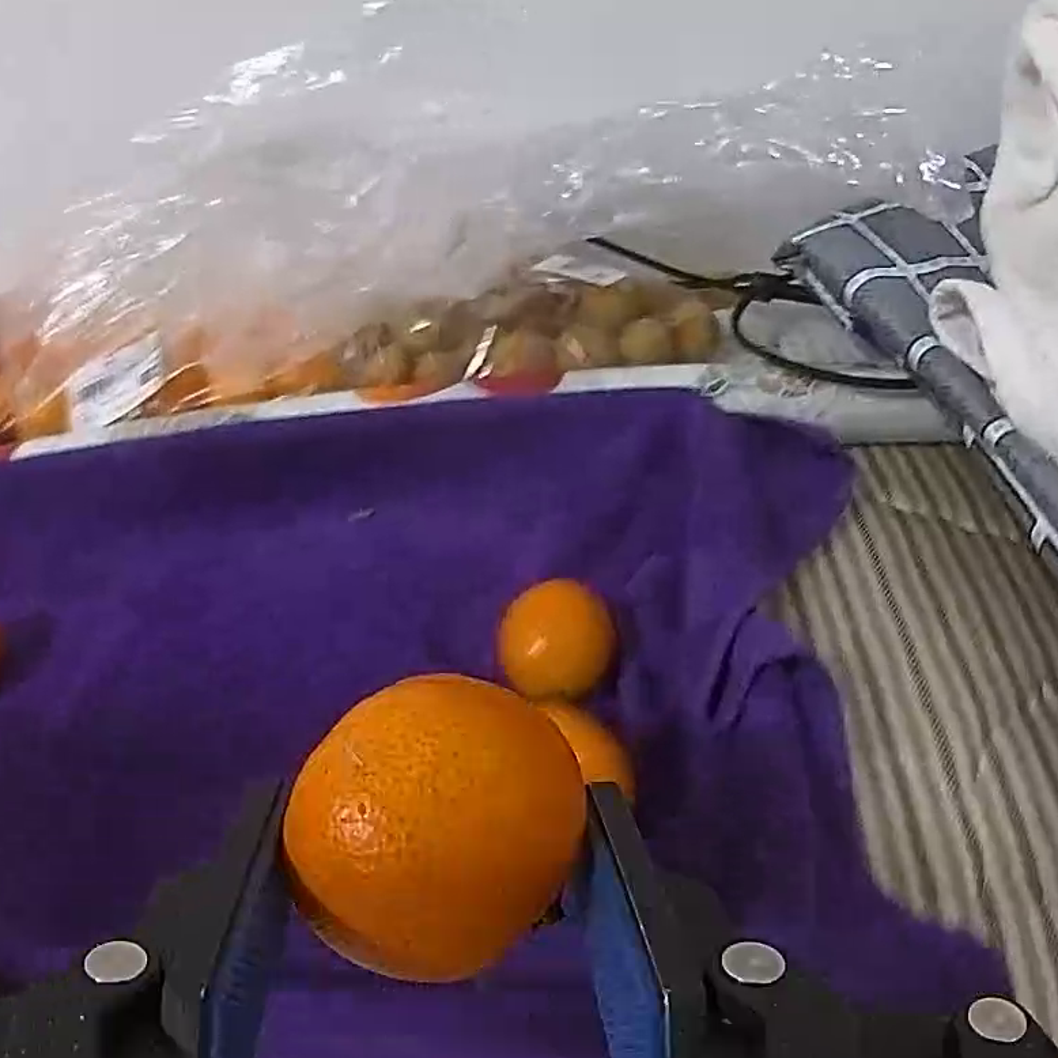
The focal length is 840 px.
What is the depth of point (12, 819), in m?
0.23
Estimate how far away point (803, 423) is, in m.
0.25
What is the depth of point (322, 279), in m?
0.35
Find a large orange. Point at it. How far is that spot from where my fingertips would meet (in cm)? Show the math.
Where the fingertips would meet: pixel (440, 821), depth ≈ 12.9 cm
Large orange: pixel (435, 815), depth ≈ 9.6 cm
Forward = object depth - fingertip depth = 9.6 - 12.9 = -3.3 cm
Right of the fingertips ≈ -0.1 cm
Down from the fingertips ≈ -1.0 cm
Straight-line distance = √(forward² + right² + down²) = √((-3.3)² + (-0.1)² + (-1.0)²) = 3.4 cm
